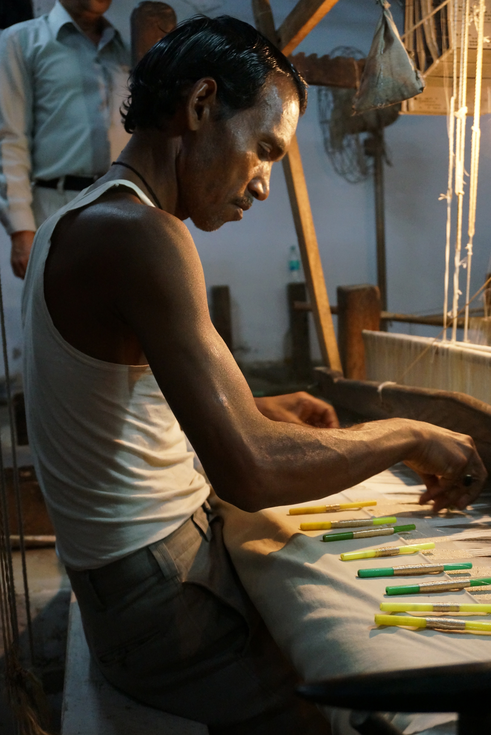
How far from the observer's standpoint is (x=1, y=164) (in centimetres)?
250

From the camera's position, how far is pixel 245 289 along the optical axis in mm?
4645

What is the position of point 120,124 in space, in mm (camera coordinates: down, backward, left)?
(-1068, -2701, 550)

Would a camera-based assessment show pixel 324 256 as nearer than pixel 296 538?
No

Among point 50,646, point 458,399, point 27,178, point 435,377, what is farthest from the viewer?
point 27,178

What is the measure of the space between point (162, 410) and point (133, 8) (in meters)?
1.97

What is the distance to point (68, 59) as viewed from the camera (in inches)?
101

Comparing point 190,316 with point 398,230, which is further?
point 398,230

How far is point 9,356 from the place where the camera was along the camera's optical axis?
3879 mm

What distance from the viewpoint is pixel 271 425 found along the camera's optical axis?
90 cm

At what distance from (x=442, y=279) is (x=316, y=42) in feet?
6.56

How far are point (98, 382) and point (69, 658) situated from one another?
0.61 meters

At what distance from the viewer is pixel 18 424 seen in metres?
2.85

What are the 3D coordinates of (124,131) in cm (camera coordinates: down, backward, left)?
(-104, -272, 53)

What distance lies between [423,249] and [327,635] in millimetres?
4438

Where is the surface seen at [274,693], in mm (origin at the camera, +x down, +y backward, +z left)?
(538, -1016, -48)

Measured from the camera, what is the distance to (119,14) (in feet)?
8.58

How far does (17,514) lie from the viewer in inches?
59.8

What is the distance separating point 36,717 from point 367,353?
161cm

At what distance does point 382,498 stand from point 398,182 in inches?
156

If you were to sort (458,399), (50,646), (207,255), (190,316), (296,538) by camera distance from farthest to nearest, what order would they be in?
(207,255) > (50,646) > (458,399) > (296,538) > (190,316)

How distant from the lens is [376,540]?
40.4 inches

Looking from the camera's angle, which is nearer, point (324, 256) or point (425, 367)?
point (425, 367)
